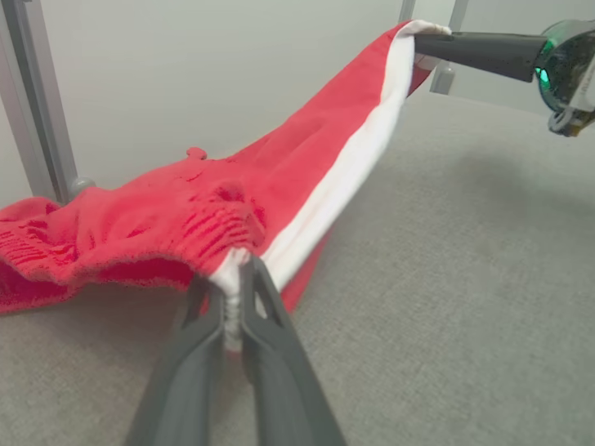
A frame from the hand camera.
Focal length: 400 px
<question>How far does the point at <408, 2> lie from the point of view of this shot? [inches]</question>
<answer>45.5 in</answer>
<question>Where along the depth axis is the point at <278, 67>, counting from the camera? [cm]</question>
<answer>82.9 cm</answer>
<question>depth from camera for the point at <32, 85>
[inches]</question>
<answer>16.7 in</answer>
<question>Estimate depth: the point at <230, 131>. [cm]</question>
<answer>77.9 cm</answer>
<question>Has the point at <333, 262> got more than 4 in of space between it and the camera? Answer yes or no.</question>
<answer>Yes</answer>
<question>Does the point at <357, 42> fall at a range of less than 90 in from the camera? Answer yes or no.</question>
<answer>Yes</answer>
